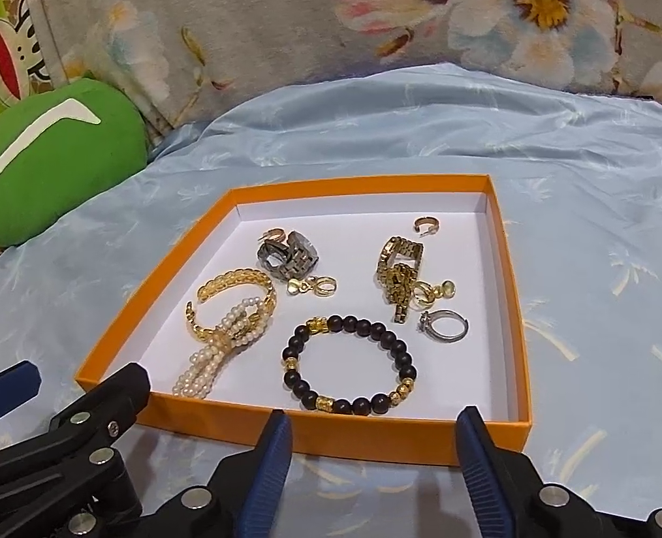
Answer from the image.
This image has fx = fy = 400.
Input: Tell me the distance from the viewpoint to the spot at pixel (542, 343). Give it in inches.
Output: 7 in.
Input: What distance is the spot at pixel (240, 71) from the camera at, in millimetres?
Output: Around 535 mm.
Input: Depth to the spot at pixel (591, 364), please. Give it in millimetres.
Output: 157 mm from the camera.
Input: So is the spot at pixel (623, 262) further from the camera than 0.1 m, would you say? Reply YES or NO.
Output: YES
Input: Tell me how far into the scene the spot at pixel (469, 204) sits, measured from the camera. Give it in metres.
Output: Depth: 0.28 m.
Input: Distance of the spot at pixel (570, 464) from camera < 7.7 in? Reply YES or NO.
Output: YES
